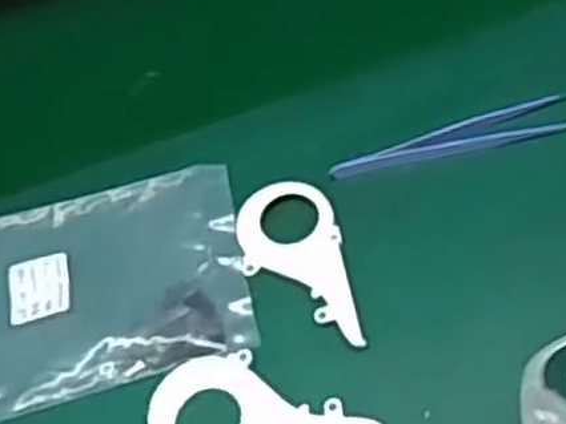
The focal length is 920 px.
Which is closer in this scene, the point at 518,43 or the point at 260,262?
the point at 260,262

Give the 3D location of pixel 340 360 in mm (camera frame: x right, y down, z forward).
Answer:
(26, 65, 406)

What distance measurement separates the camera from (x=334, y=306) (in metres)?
0.42

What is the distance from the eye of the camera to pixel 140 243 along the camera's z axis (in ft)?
1.50

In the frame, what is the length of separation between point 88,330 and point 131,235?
1.90 inches

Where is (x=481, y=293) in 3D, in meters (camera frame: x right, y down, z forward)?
(0.090, 0.037, 0.411)

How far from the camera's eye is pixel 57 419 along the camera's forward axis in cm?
41.8

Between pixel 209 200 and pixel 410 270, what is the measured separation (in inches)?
4.15

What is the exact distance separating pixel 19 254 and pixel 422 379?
0.20 meters

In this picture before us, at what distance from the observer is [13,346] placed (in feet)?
1.46

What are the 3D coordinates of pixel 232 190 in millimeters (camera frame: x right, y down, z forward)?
(-22, -11, 464)

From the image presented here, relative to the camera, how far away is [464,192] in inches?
17.48

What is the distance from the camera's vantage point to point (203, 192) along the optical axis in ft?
1.52

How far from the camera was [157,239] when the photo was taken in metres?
0.46

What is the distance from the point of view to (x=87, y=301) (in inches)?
17.60

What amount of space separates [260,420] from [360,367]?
0.152 ft

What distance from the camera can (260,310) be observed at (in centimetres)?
43.0

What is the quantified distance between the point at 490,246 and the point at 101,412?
183 millimetres

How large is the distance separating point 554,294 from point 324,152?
0.14m
